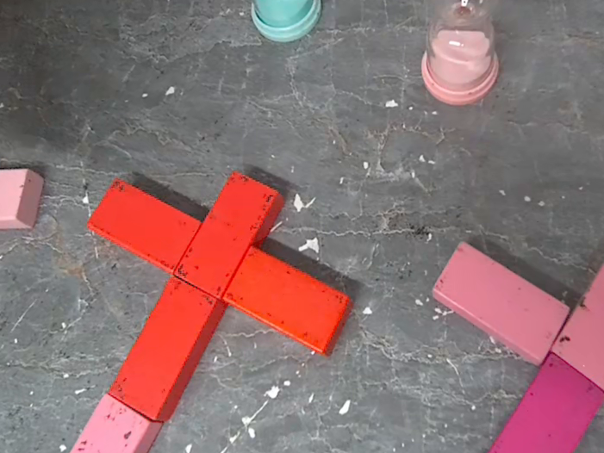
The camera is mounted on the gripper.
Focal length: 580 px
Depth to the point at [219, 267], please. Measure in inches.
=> 12.1 inches.
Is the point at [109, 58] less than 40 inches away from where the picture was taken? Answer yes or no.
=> Yes.
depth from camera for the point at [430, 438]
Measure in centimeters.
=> 26.9 centimeters.
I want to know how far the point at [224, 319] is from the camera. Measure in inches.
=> 12.3 inches.
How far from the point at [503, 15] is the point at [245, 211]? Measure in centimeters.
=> 18.5 centimeters.
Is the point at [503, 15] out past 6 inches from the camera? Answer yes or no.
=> Yes.
